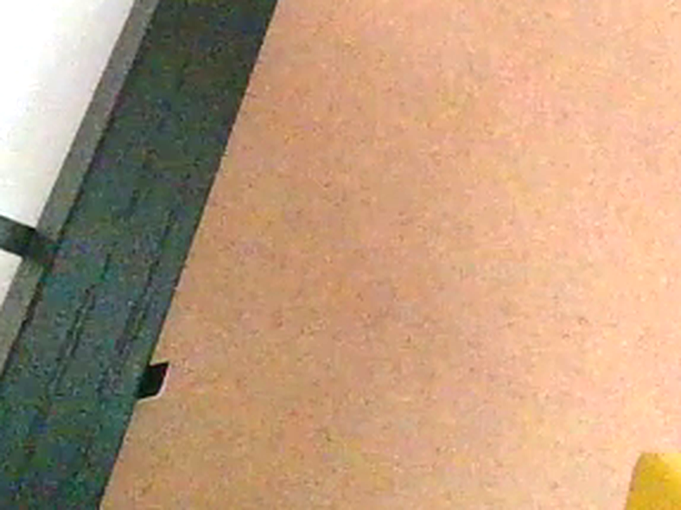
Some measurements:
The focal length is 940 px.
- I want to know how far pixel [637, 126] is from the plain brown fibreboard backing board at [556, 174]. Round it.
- 1 in
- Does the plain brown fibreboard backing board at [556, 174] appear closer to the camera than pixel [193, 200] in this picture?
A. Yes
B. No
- B
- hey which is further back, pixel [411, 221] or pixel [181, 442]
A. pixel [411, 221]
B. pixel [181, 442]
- A
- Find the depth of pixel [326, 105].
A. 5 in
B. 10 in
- A
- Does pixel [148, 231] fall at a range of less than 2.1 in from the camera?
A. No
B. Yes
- A
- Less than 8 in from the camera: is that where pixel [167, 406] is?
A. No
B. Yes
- B
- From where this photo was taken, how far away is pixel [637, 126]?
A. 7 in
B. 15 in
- A
